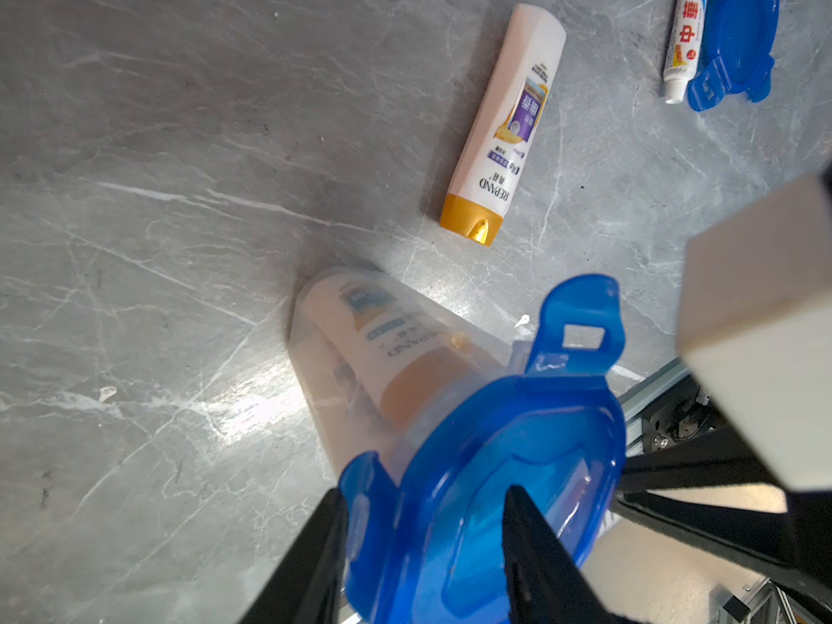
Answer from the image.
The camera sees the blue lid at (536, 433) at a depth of 3.9 inches.
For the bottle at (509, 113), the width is 1.4 inches.
